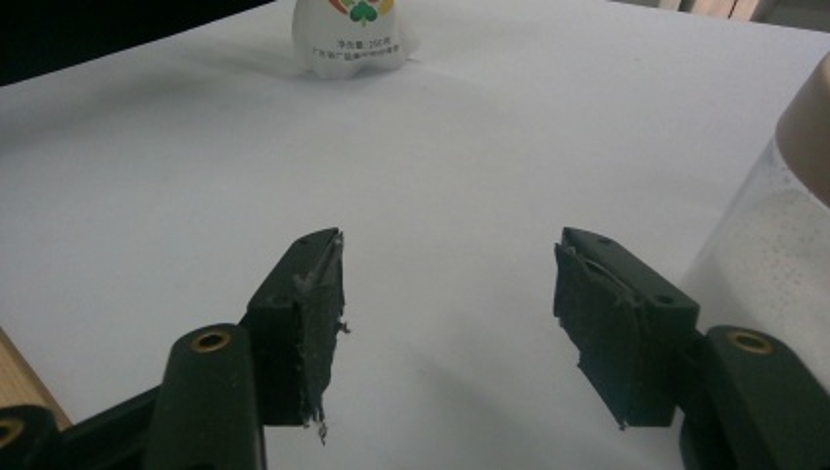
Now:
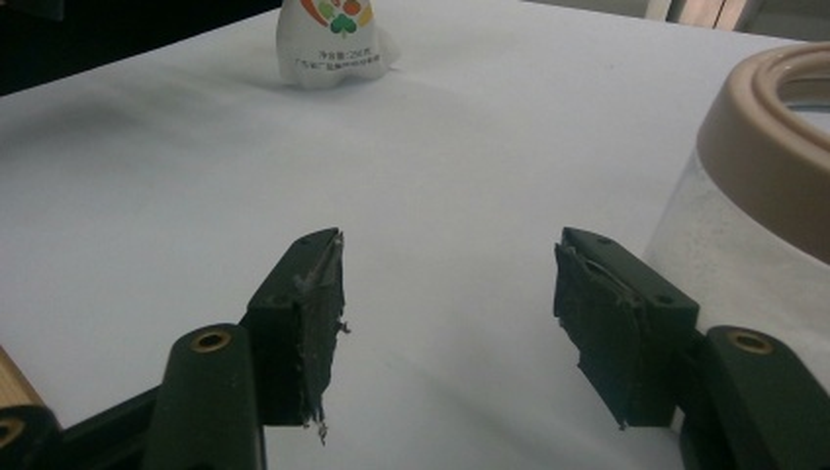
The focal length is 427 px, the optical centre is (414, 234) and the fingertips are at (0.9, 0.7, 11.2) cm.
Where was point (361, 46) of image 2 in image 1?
[380, 35]
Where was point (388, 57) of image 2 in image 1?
[407, 47]
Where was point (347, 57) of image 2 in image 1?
[366, 47]
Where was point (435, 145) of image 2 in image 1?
[457, 140]
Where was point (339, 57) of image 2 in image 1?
[358, 47]
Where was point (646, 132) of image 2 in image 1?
[678, 127]
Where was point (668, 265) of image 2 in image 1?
[734, 273]
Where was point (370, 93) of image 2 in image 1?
[388, 84]
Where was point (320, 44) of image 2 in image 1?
[338, 32]
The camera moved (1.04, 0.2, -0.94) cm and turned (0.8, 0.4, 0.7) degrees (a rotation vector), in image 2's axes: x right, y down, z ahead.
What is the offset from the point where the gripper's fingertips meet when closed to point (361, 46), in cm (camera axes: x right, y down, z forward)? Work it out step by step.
Same point in image 1: (380, 35)
Lens distortion: small
With the camera's turn undone = (380, 35) rotated by (-0.8, -0.4, -0.7) degrees = (375, 43)
Shift in x = 375 − 361 = 14 px
Pixels from centre = 375 − 414 = -39 px
Depth = (focal length × move right − pixels from centre × move ahead) ÷ shift = (427 × 1.04 − (-39) × (-0.94)) ÷ 14 = (444.08 − 36.66) ÷ 14 = 407.42 ÷ 14 = 29.1 cm
Right of the camera = (x − centre x) × depth ÷ focal length = (361 − 414) × 29.1 ÷ 427 = -3.6 cm
Down from the camera = (y − centre y) × depth ÷ focal length = (46 − 234) × 29.1 ÷ 427 = -12.8 cm
Offset = (right, down, depth) − fingertips = (-3.6, -12.8, 29.1) − (0.9, 0.7, 11.2) = (-4.5, -13.5, 17.9) cm
Between the fingers? no
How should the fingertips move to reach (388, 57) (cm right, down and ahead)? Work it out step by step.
Same point in image 1: (407, 47)
Lens distortion: small
With the camera's turn undone = (407, 47) rotated by (-0.8, -0.4, -0.7) degrees = (402, 54)
Shift in x = 402 − 388 = 14 px
Pixels from centre = 402 − 414 = -12 px
Depth = (focal length × move right − pixels from centre × move ahead) ÷ shift = (427 × 1.04 − (-12) × (-0.94)) ÷ 14 = (444.08 − 11.28) ÷ 14 = 432.8 ÷ 14 = 30.9 cm
Right of the camera = (x − centre x) × depth ÷ focal length = (388 − 414) × 30.9 ÷ 427 = -1.9 cm
Down from the camera = (y − centre y) × depth ÷ focal length = (57 − 234) × 30.9 ÷ 427 = -12.8 cm
Offset = (right, down, depth) − fingertips = (-1.9, -12.8, 30.9) − (0.9, 0.7, 11.2) = (-2.8, -13.5, 19.7) cm
Between the fingers? no
